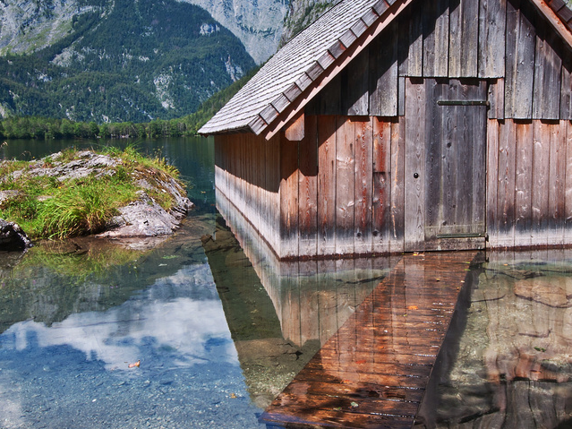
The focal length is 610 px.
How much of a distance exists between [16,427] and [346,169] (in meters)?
6.40

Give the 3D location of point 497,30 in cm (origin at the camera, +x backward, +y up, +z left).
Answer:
(-1026, 324, -370)

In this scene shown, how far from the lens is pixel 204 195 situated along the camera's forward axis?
26.0 meters

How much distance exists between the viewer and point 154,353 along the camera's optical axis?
24.3 ft

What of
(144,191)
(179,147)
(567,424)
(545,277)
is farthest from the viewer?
(179,147)

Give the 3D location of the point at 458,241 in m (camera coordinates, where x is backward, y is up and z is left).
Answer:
(-10.88, -0.44, -3.10)

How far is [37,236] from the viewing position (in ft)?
50.5

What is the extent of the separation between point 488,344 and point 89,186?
1273 centimetres

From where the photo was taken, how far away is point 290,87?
9.35 meters

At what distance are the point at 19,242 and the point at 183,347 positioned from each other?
842 centimetres

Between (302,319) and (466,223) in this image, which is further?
(466,223)

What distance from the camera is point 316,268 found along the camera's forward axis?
10.4 metres

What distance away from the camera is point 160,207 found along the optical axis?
690 inches

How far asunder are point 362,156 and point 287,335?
3778 millimetres

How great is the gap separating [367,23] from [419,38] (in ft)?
4.18

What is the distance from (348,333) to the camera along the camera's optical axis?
689cm

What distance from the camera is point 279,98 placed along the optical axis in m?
9.28

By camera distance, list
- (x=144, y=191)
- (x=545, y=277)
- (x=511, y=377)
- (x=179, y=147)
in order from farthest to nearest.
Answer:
(x=179, y=147) → (x=144, y=191) → (x=545, y=277) → (x=511, y=377)

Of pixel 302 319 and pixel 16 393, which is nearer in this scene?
pixel 16 393

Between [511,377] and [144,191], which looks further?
[144,191]

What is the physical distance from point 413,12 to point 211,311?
19.2 feet

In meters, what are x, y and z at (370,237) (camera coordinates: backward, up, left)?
(-10.61, -0.36, -1.48)

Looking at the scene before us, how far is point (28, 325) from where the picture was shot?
8633 mm
